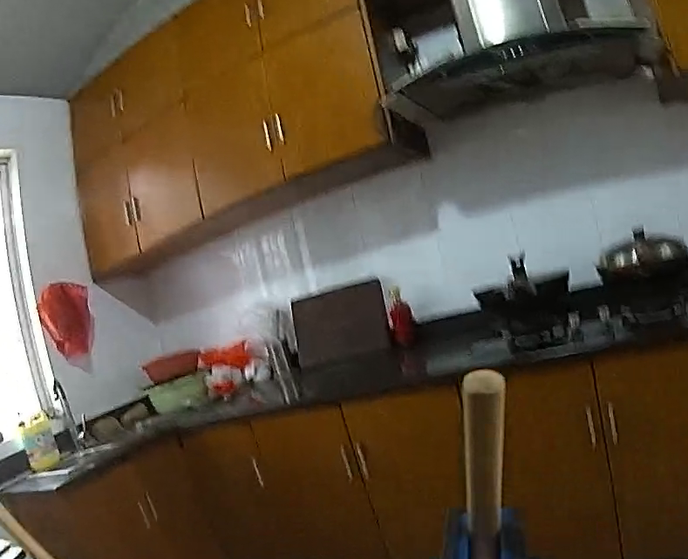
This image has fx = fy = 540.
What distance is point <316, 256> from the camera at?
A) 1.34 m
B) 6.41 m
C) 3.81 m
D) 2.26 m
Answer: D)
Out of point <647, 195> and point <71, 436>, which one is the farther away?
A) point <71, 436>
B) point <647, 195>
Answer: A)
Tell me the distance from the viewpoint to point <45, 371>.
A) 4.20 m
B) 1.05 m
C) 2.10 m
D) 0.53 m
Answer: C)
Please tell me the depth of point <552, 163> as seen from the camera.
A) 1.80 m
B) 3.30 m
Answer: A)
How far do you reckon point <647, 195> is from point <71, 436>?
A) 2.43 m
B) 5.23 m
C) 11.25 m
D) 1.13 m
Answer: A)
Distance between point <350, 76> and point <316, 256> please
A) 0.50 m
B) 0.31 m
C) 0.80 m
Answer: C)
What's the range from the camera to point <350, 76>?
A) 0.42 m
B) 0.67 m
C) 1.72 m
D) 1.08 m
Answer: C)
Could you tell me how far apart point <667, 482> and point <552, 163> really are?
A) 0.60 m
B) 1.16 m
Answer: B)
